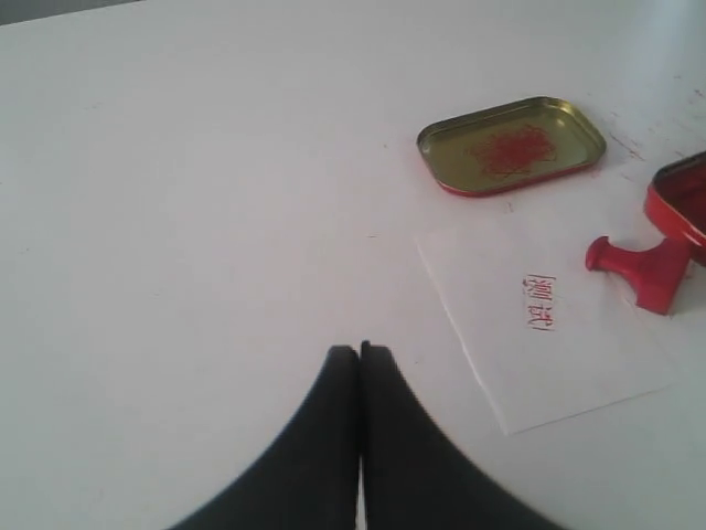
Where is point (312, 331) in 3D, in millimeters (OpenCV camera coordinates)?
(-23, 54, 319)

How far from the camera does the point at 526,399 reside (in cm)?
28.4

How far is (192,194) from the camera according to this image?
40.8cm

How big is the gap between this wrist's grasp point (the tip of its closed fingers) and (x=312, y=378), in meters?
0.186

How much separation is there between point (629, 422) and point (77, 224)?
369 millimetres

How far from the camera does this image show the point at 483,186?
39.5cm

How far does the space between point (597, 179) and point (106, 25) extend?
0.526m

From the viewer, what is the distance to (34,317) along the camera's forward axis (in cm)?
33.8

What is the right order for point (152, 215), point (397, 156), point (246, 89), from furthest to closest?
point (246, 89)
point (397, 156)
point (152, 215)

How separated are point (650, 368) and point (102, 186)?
389 mm

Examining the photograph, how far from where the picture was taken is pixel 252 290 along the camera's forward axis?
1.125ft

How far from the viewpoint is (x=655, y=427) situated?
0.888 ft

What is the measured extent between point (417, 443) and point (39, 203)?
415 millimetres

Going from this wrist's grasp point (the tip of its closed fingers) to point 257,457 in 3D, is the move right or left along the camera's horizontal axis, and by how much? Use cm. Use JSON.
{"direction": "left", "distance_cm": 4.8}

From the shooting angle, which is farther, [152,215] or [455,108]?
[455,108]

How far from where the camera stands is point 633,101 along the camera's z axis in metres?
0.453

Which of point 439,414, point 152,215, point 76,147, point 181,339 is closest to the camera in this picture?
point 439,414

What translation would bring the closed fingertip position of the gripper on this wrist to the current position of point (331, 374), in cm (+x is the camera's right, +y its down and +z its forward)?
(-0.5, -0.7, -2.0)

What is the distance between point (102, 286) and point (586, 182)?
339 mm

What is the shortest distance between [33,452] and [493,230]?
295 millimetres

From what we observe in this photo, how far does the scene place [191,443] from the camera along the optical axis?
0.913ft

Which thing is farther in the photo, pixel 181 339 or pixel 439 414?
pixel 181 339

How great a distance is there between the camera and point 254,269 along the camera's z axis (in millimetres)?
354

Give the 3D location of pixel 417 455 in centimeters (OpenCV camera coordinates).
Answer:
(0.9, 3.0, 7.5)

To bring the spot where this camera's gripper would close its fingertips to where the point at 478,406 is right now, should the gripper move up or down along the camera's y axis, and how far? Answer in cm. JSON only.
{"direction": "down", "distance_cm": 5.5}

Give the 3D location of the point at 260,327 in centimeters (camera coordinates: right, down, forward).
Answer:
(-5.4, 5.2, 32.4)

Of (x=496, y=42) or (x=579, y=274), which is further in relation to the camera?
(x=496, y=42)
